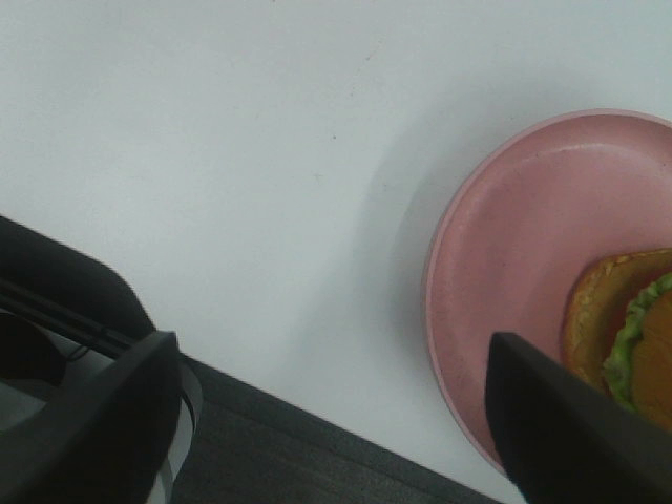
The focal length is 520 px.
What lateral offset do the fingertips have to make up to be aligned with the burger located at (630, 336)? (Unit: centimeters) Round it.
14 cm right

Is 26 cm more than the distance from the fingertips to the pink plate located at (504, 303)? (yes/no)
yes

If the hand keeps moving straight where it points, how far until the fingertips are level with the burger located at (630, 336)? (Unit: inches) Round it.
4 in

